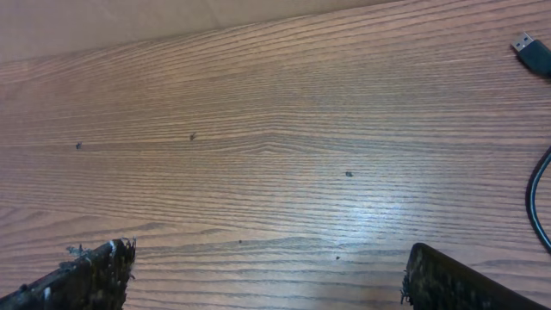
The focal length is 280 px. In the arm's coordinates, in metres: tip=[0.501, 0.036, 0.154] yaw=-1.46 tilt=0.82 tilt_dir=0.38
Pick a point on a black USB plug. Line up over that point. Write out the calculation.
Black USB plug: pixel (532, 52)
Going straight down, the gripper lands at: (325, 255)
Gap right in the picture ≈ 0.187 m
Gap up in the picture ≈ 0.165 m
Picture right, in the arm's axes = (cos(yaw), sin(yaw)) = (cos(-1.46), sin(-1.46)) = (0.111, -0.994)
Picture up, in the arm's axes = (-sin(yaw), cos(yaw)) = (0.994, 0.111)
Move = gap right × picture right + gap up × picture up = 0.187 × (0.111, -0.994) + 0.165 × (0.994, 0.111) = (0.185, -0.168) m
New position = tip + move = (0.501, 0.036) + (0.185, -0.168) = (0.686, -0.132) m
Distance to move = √(0.185² + (-0.168)²) = 0.250 m
Lined up already (within 0.02 m)? 0.250 ≥ 0.02, so no
